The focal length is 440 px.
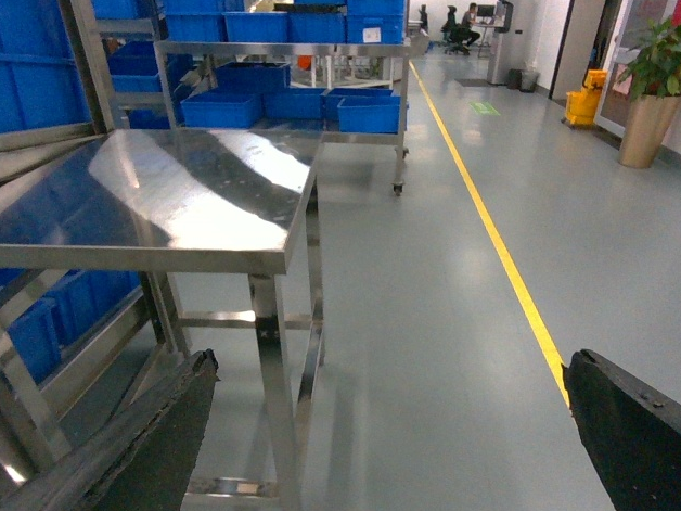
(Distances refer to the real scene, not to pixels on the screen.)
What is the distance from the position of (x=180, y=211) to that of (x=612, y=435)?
690mm

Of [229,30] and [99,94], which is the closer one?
[99,94]

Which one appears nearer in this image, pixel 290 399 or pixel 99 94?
pixel 290 399

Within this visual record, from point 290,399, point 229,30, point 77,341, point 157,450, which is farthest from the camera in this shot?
point 229,30

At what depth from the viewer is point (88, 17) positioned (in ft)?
3.313

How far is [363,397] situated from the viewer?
4.476 ft

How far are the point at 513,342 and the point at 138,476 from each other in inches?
66.39

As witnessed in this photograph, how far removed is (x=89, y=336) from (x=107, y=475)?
1.316m

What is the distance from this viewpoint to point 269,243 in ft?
1.956

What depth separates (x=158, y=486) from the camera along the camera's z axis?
0.246 ft

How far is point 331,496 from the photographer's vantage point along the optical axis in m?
1.082

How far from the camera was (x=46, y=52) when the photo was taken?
3.287 ft

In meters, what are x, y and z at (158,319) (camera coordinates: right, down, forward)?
(-0.590, 0.209, 1.426)

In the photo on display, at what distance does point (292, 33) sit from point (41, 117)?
1.873 metres

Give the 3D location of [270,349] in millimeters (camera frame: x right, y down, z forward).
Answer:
(-107, 145, 669)

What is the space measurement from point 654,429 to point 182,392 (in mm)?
85

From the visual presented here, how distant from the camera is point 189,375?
8.7 cm

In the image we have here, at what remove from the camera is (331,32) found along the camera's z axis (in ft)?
8.258

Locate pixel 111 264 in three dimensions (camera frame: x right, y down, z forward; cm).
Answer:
(-31.1, 1.2, 59.6)

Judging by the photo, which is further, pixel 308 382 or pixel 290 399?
pixel 308 382

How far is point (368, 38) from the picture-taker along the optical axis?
8.270 ft

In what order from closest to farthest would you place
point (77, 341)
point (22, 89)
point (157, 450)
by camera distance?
point (157, 450)
point (22, 89)
point (77, 341)

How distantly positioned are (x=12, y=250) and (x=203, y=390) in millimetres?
660
